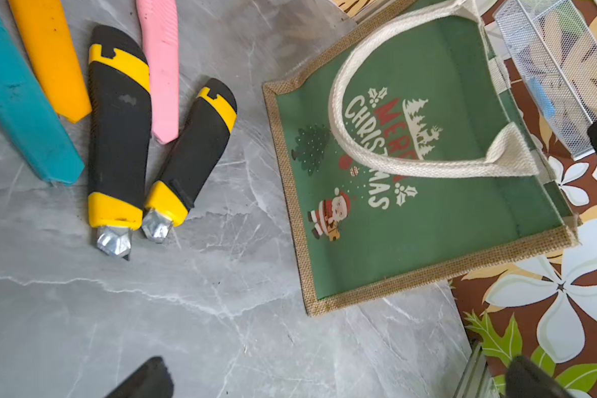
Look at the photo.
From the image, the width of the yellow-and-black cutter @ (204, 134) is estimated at 3.4 cm.
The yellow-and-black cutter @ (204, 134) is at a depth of 28.9 cm.
